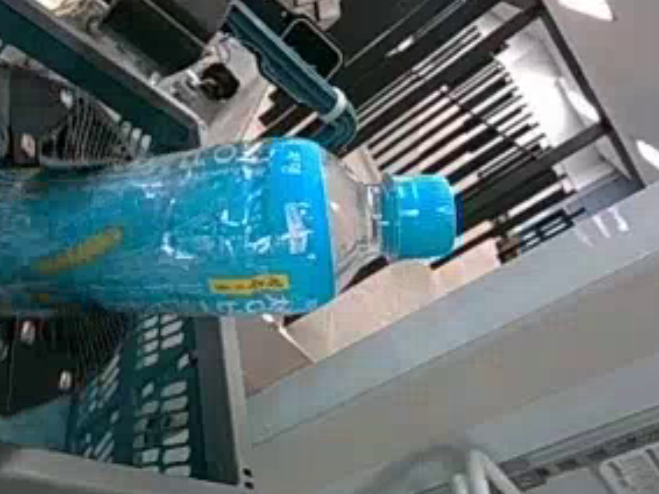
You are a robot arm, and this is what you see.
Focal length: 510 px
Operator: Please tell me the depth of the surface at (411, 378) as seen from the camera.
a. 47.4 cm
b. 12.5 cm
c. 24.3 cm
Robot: c
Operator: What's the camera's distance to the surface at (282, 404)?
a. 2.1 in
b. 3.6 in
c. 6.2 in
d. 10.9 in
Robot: d
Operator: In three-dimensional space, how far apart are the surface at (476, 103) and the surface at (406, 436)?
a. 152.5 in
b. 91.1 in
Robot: a
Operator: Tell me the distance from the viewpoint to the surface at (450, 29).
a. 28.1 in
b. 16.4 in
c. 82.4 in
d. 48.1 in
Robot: d
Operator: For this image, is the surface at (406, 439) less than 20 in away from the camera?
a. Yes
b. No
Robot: a
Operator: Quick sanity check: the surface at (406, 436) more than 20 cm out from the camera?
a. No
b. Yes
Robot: b
